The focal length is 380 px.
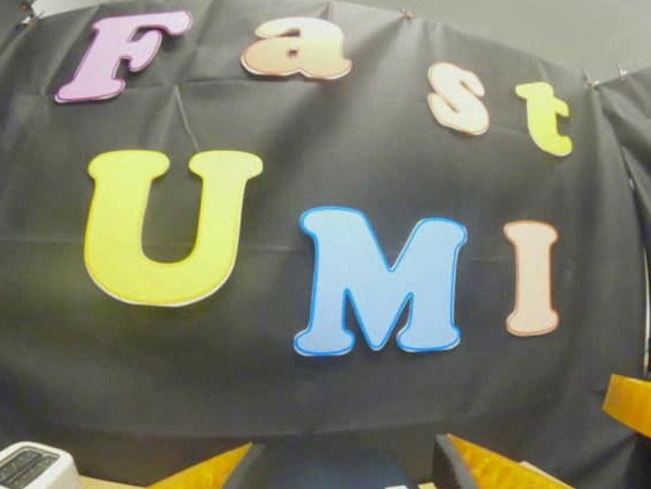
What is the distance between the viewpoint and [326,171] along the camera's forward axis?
0.740m

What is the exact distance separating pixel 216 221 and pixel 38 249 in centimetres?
38.5

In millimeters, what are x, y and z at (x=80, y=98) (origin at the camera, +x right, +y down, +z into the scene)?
(-562, -400, 657)

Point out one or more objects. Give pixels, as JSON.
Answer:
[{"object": "white toaster", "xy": [22, 482]}]

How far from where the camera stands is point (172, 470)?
583 mm

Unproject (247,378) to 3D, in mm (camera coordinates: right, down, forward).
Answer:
(-149, 281, 644)

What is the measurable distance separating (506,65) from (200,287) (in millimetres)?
1067

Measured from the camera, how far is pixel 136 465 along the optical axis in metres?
0.571

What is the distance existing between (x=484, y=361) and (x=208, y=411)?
2.012 feet

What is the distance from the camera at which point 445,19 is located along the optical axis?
88.8 cm

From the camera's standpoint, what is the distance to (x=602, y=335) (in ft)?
2.650

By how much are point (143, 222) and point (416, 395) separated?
683 millimetres

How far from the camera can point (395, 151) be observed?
2.556ft

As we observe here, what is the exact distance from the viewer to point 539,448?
0.768 metres

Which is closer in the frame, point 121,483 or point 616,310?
point 121,483

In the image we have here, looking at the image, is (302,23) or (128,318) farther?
(302,23)

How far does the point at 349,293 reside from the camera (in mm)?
711
